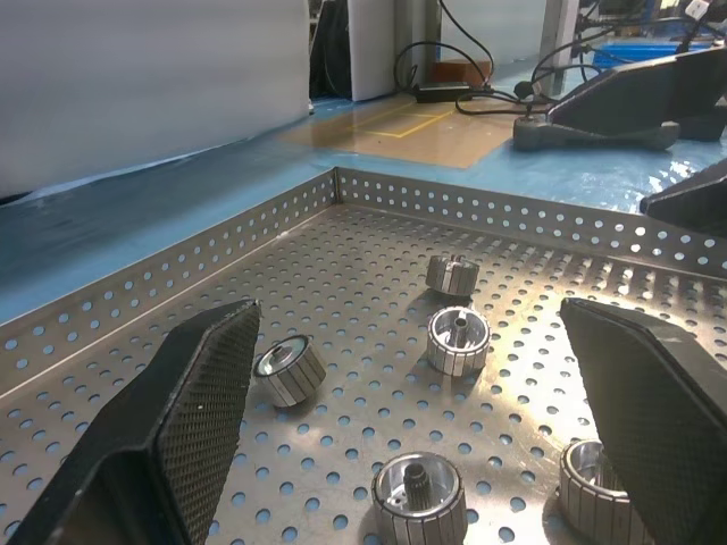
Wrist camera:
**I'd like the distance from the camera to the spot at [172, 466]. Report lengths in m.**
Roughly 0.061 meters from the viewpoint.

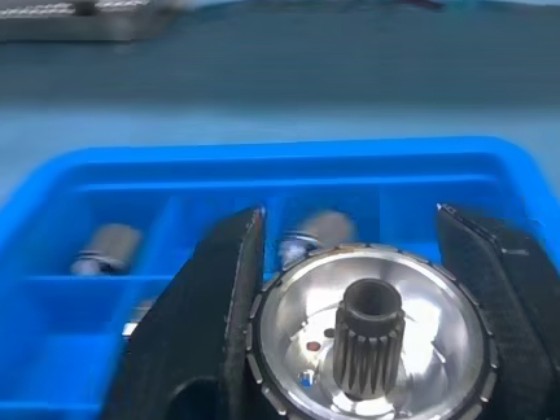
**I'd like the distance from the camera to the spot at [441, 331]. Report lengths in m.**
Roughly 0.076 meters from the viewpoint.

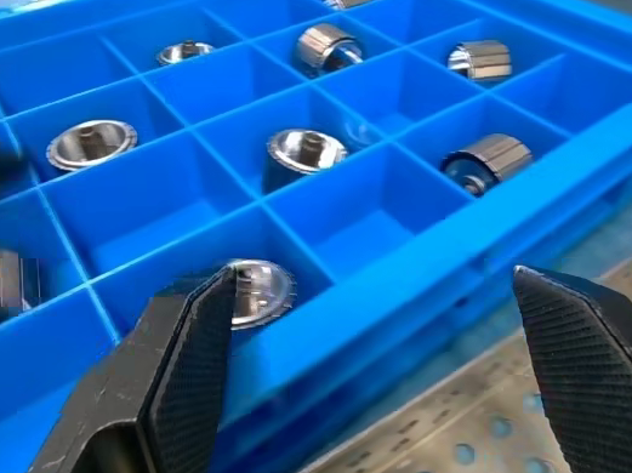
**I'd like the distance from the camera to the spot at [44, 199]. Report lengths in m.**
Roughly 0.155 meters from the viewpoint.

